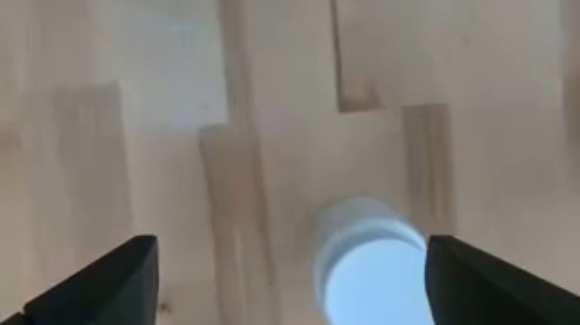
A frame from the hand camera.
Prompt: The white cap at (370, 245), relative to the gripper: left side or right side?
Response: right

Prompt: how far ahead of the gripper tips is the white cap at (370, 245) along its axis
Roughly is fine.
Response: 4 cm or so.

